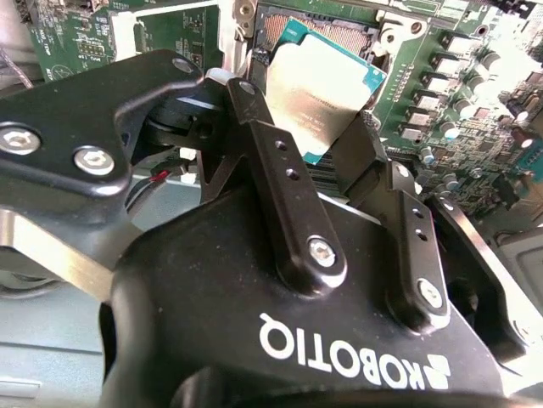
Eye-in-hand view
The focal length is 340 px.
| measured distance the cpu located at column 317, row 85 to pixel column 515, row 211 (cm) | 18.0 |
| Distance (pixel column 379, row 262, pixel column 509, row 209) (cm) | 18.7 |
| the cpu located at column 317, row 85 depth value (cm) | 12.8 |
